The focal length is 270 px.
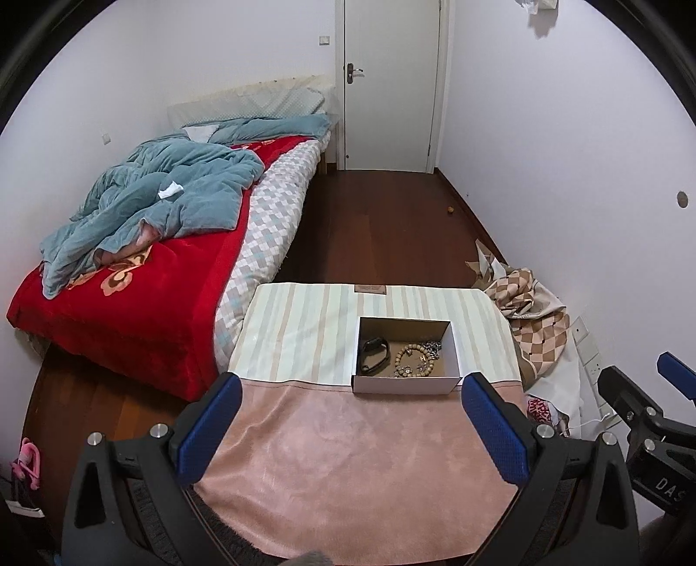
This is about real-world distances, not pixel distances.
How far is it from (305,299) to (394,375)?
0.26m

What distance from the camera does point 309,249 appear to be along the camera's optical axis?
1.46 metres

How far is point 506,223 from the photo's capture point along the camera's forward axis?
126.4 cm

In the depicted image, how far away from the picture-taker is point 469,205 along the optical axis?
67.60 inches

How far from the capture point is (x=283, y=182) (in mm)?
1003

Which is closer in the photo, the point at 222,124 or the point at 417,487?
the point at 417,487

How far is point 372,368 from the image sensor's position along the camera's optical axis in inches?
18.33

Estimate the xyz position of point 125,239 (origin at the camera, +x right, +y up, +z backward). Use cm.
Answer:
(-75.5, 18.8, -63.9)

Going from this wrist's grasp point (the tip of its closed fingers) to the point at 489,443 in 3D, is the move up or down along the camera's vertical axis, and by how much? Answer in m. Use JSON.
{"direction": "down", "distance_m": 0.021}

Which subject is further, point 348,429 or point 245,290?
point 245,290

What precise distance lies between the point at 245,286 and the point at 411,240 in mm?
1156

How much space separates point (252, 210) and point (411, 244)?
0.98m

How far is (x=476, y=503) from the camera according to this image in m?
0.30

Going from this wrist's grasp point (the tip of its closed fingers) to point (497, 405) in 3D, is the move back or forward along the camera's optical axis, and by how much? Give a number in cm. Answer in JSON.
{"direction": "back", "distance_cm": 4.9}

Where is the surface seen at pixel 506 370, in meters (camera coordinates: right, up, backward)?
(0.322, -0.154, -0.468)

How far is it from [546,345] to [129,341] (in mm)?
1300

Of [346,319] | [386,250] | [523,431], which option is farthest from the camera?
[386,250]

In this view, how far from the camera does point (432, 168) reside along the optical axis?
2.29 m

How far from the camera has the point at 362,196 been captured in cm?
193.5

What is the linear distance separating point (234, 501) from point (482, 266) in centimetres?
114.1

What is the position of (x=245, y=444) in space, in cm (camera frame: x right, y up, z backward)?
(-17.2, -24.4, -36.5)

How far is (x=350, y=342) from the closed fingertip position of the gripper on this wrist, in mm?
396

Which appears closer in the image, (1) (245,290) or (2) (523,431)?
(2) (523,431)

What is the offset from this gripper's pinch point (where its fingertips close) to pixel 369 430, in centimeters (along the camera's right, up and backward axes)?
(3.1, -18.8, -27.2)

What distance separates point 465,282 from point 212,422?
1394mm

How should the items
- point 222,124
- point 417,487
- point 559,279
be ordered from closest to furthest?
point 417,487 < point 559,279 < point 222,124

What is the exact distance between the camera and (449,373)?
0.45 meters
